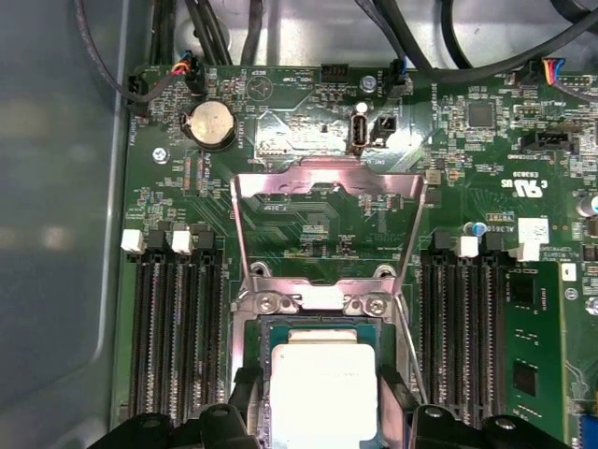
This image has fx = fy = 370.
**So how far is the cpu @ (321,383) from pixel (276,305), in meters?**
0.036m

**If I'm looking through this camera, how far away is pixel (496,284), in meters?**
0.157m

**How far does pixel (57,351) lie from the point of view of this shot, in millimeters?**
129mm

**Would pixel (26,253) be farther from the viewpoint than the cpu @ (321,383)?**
no

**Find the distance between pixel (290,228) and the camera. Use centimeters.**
16.6cm

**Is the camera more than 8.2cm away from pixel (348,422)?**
yes

